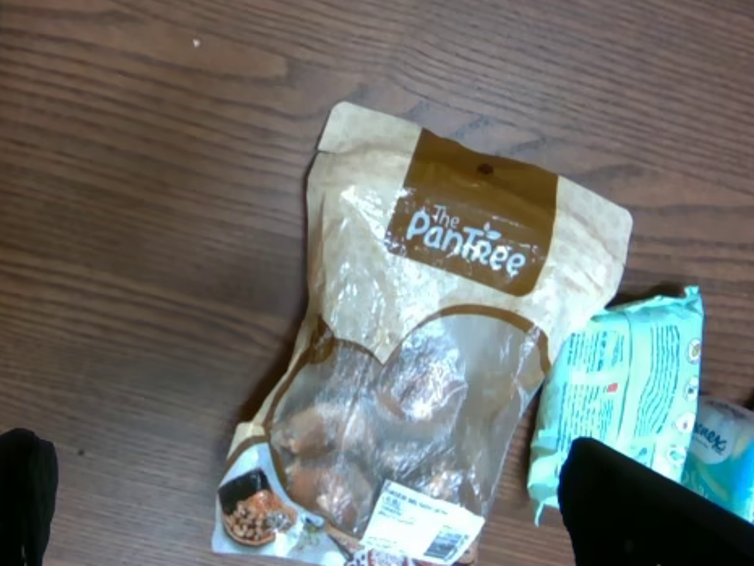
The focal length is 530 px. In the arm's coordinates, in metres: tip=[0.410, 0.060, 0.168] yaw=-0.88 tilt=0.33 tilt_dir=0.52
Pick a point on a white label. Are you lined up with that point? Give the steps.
White label: at (424, 527)
Going straight down, the gripper lands at: (279, 297)
Gap right in the image ≈ 0.068 m
Gap up in the image ≈ -0.104 m
Image right, in the arm's axes = (cos(yaw), sin(yaw)) = (cos(-0.88), sin(-0.88)) = (0.637, -0.771)
Image up, in the arm's axes = (-sin(yaw), cos(yaw)) = (0.771, 0.637)
Move = gap right × image right + gap up × image up = 0.068 × (0.637, -0.771) + (-0.104) × (0.771, 0.637) = (-0.037, -0.119) m
New position = tip + move = (0.410, 0.060) + (-0.037, -0.119) = (0.373, -0.059) m
Distance to move = √((-0.037)² + (-0.119)²) = 0.125 m
Lined up (within 0.02 m)? 0.125 ≥ 0.02, so no
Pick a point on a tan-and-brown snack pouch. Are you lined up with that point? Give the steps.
Tan-and-brown snack pouch: at (467, 250)
Going straight down, the gripper lands at: (279, 297)
Gap right in the image ≈ 0.082 m
Gap up in the image ≈ 0.027 m
Image right, in the arm's axes = (cos(yaw), sin(yaw)) = (cos(-0.88), sin(-0.88)) = (0.637, -0.771)
Image up, in the arm's axes = (-sin(yaw), cos(yaw)) = (0.771, 0.637)
Move = gap right × image right + gap up × image up = 0.082 × (0.637, -0.771) + 0.027 × (0.771, 0.637) = (0.073, -0.046) m
New position = tip + move = (0.410, 0.060) + (0.073, -0.046) = (0.483, 0.014) m
Distance to move = √(0.073² + (-0.046)²) = 0.086 m
Lined up (within 0.02 m)? 0.086 ≥ 0.02, so no
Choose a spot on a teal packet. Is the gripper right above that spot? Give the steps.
Teal packet: at (621, 381)
Going straight down, the gripper lands at: (279, 297)
Gap right in the image ≈ 0.165 m
Gap up in the image ≈ -0.037 m
Image right, in the arm's axes = (cos(yaw), sin(yaw)) = (cos(-0.88), sin(-0.88)) = (0.637, -0.771)
Image up, in the arm's axes = (-sin(yaw), cos(yaw)) = (0.771, 0.637)
Move = gap right × image right + gap up × image up = 0.165 × (0.637, -0.771) + (-0.037) × (0.771, 0.637) = (0.077, -0.151) m
New position = tip + move = (0.410, 0.060) + (0.077, -0.151) = (0.487, -0.091) m
Distance to move = √(0.077² + (-0.151)²) = 0.169 m
Lined up (within 0.02 m)? 0.169 ≥ 0.02, so no
